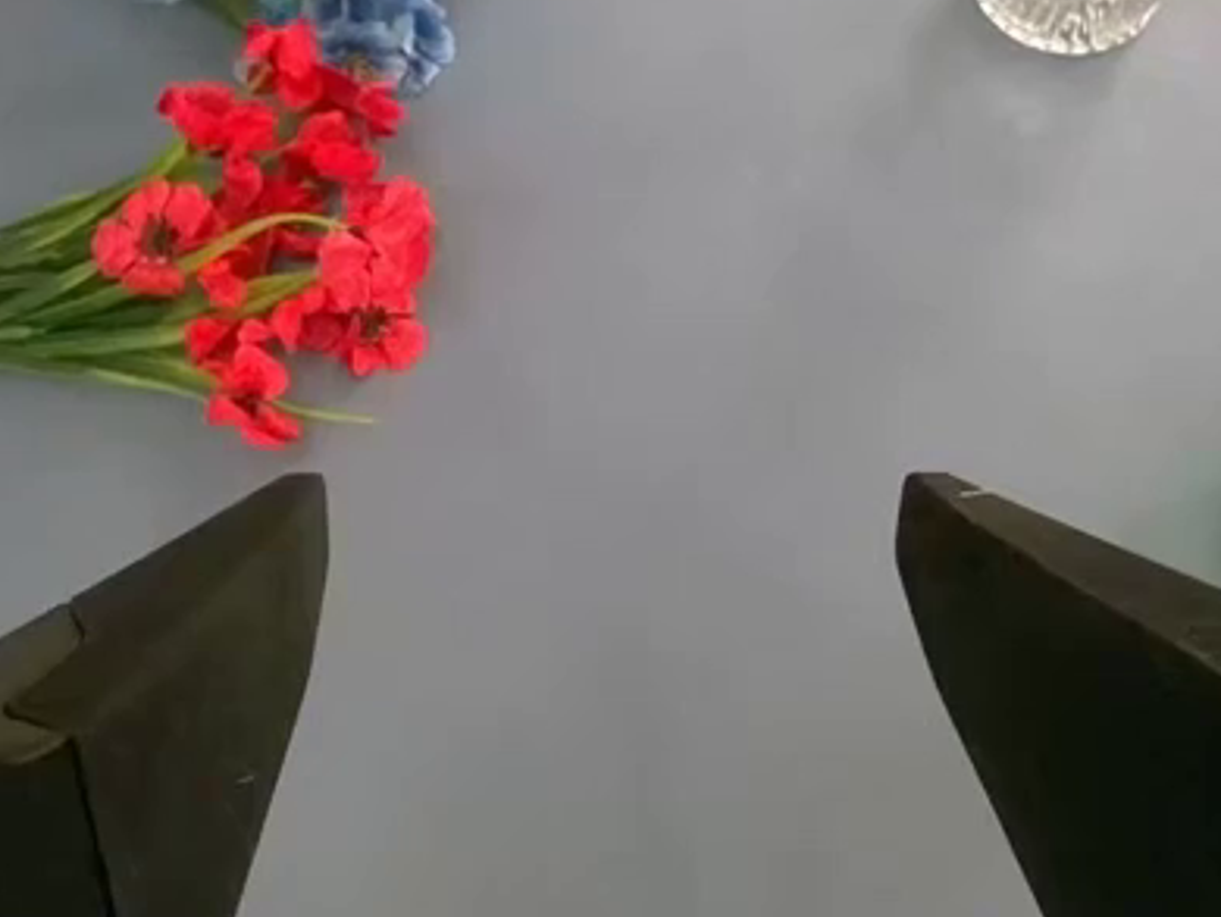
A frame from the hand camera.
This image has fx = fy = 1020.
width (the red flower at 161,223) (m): 0.02
